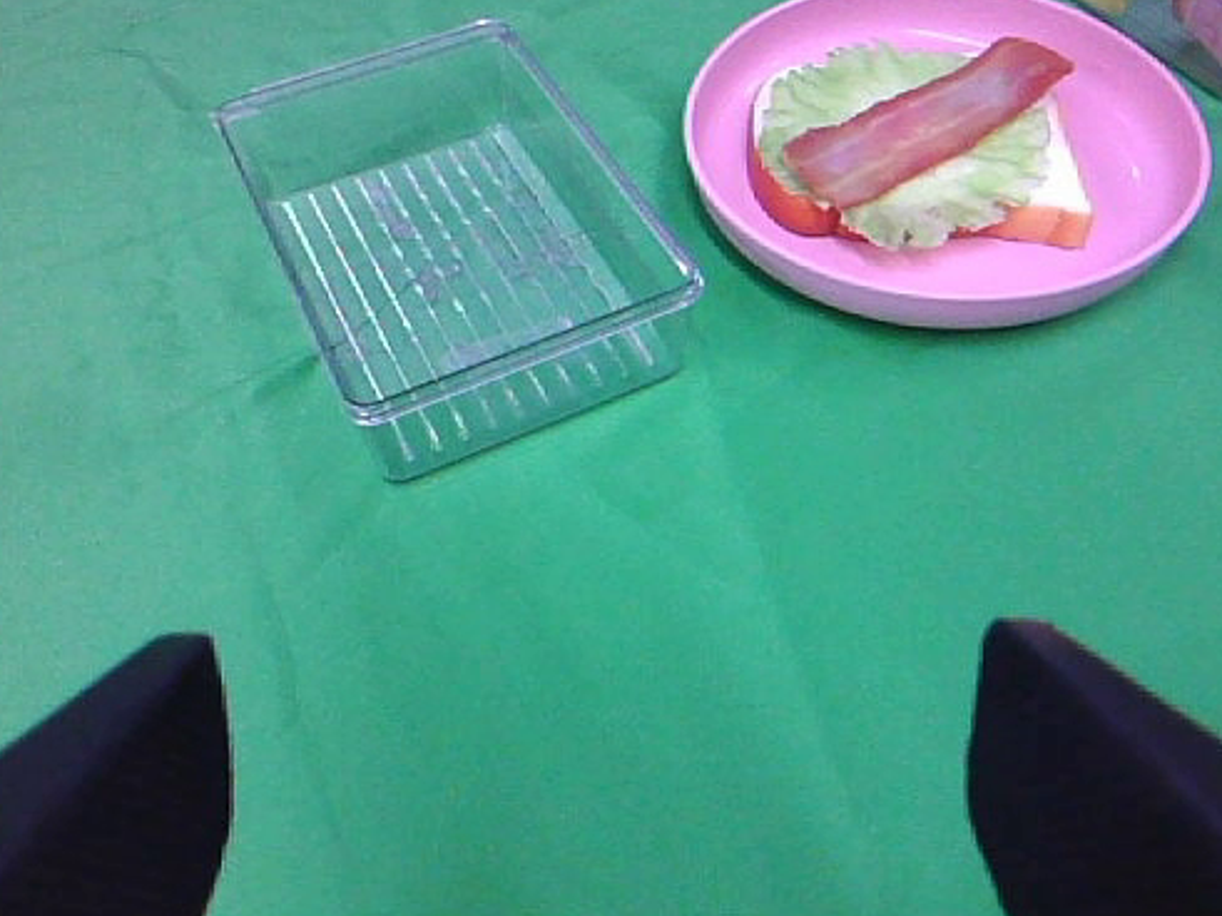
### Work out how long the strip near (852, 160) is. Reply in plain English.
In real life, the strip near (852, 160) is about 0.124 m long.

